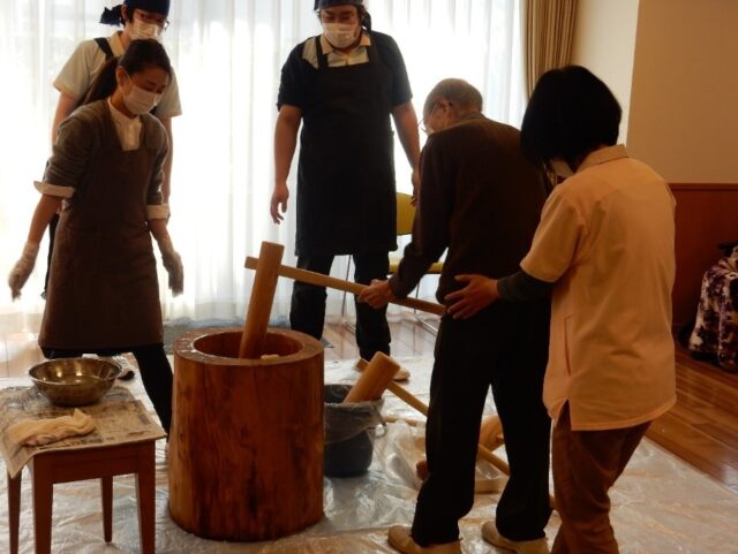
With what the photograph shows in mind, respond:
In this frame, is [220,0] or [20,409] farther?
[220,0]

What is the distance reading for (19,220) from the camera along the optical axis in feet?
13.0

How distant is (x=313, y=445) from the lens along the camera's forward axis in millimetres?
2062

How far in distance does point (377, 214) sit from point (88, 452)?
1.62 metres

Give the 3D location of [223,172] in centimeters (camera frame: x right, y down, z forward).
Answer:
(-73, -53, 425)

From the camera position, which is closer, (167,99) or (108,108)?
(108,108)

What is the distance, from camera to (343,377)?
3.37m

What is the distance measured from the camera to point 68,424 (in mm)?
1659

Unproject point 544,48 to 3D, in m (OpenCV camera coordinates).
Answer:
(0.95, -1.24, 4.58)

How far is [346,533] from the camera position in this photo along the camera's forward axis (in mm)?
2088

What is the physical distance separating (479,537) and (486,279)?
29.4 inches

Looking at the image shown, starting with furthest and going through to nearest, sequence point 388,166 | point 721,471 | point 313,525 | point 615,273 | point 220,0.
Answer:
1. point 220,0
2. point 388,166
3. point 721,471
4. point 313,525
5. point 615,273

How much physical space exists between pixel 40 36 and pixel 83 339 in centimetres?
223

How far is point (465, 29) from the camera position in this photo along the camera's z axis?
4496 mm

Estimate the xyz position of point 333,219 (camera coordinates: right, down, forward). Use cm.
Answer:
(-12, -20, 300)

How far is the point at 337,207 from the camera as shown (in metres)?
3.00

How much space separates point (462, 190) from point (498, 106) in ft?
10.0

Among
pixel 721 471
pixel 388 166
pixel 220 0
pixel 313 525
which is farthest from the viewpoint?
pixel 220 0

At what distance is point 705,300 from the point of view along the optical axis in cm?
401

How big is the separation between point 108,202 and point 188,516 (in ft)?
2.67

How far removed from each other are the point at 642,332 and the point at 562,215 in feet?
0.82

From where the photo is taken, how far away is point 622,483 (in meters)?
2.46

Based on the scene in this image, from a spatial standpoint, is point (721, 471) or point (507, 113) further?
point (507, 113)
